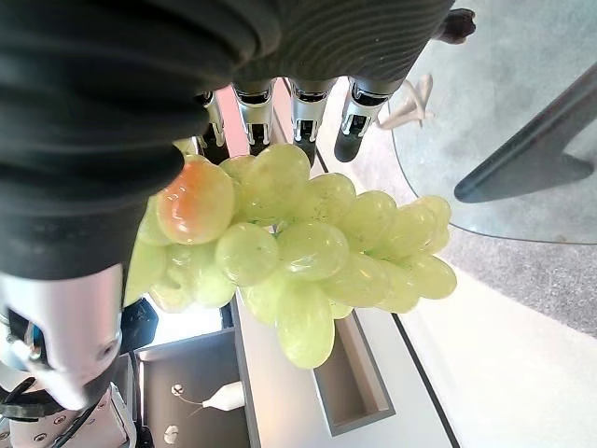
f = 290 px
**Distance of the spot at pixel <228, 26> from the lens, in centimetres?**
5.3 centimetres

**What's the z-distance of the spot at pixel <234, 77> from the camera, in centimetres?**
7.3 centimetres

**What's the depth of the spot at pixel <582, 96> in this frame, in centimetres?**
41.8 centimetres

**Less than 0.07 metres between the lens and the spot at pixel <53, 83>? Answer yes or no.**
yes

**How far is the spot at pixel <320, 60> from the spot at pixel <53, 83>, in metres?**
0.066 metres

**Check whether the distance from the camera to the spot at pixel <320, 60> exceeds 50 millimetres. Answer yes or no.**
yes

